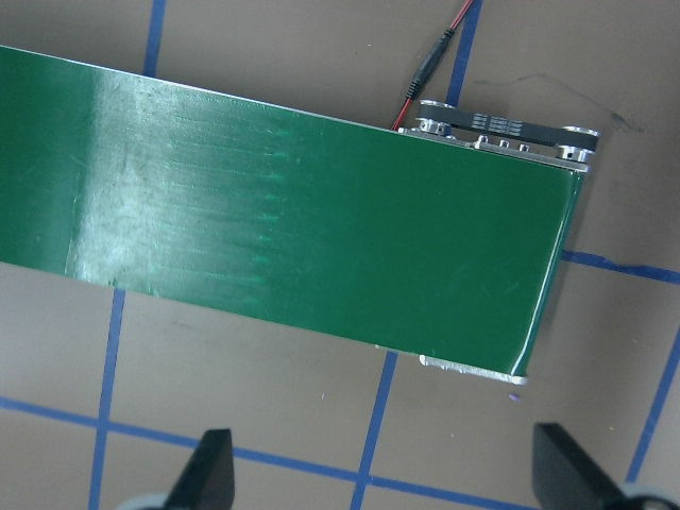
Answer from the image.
Input: Please tell me the depth of the spot at 268,417 as seen from the camera. Reply in plain English.
Output: In this image, the depth of the spot at 268,417 is roughly 18 inches.
Input: So how far away from us is the spot at 572,418 in this picture? Reply in plain English.
Output: The image puts the spot at 572,418 at a depth of 17 inches.
Input: Looking at this photo, what's the depth of the spot at 106,316? Reply in plain English.
Output: From the viewpoint of this photo, the spot at 106,316 is 17 inches away.
